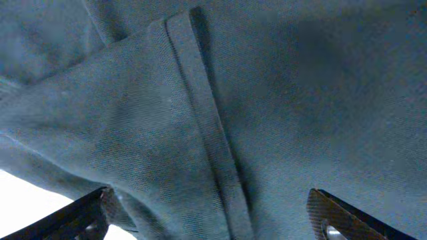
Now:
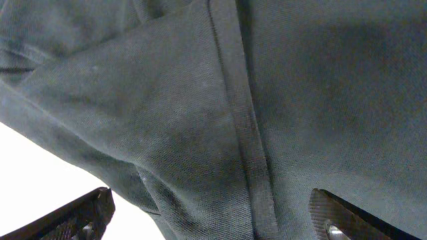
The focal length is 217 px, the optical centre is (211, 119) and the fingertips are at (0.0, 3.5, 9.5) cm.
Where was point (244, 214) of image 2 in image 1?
[220, 222]
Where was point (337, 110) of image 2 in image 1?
[297, 113]
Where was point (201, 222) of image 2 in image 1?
[177, 235]
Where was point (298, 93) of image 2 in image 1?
[260, 100]
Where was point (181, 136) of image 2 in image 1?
[151, 152]
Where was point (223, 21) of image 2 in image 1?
[181, 39]
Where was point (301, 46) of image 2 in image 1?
[257, 56]
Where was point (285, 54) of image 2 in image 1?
[243, 64]
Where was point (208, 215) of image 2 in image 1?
[183, 227]
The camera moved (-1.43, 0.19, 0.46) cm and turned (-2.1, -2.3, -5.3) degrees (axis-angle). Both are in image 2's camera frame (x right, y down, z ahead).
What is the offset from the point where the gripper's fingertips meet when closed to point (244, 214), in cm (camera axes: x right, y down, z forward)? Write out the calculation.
Match in image 1: (220, 222)
Lens distortion: small
With the camera's turn undone = (220, 222) rotated by (2.1, 2.3, 5.3) degrees = (219, 213)
Parallax in x = 219 - 244 = -25 px
Pixels from centre = 219 - 211 = 8 px
Depth = (focal length * move right - pixels from centre * move ahead) / parallax = (217 * (-1.43) - 8 * 0.46) / (-25) = (-310.31 - 3.68) / (-25) = -313.99 / (-25) = 12.6 cm
Right of the camera = (x - centre x) * depth / focal length = (244 - 211) * 12.6 / 217 = 1.9 cm
Down from the camera = (y - centre y) * depth / focal length = (214 - 119) * 12.6 / 217 = 5.5 cm
Offset = (right, down, depth) - fingertips = (1.9, 5.5, 12.6) - (0.0, 3.5, 9.5) = (1.9, 2.0, 3.1) cm
Would closing now pinch that exact spot? no
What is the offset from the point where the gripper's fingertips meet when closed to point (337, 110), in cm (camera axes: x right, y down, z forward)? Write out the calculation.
Match in image 1: (297, 113)
Lens distortion: small
With the camera's turn undone = (297, 113) rotated by (2.1, 2.3, 5.3) degrees = (308, 113)
Parallax in x = 308 - 337 = -29 px
Pixels from centre = 308 - 211 = 97 px
Depth = (focal length * move right - pixels from centre * move ahead) / parallax = (217 * (-1.43) - 97 * 0.46) / (-29) = (-310.31 - 44.62) / (-29) = -354.93 / (-29) = 12.2 cm
Right of the camera = (x - centre x) * depth / focal length = (337 - 211) * 12.2 / 217 = 7.1 cm
Down from the camera = (y - centre y) * depth / focal length = (110 - 119) * 12.2 / 217 = -0.5 cm
Offset = (right, down, depth) - fingertips = (7.1, -0.5, 12.2) - (0.0, 3.5, 9.5) = (7.1, -4.0, 2.7) cm
Would closing now pinch that exact spot? no
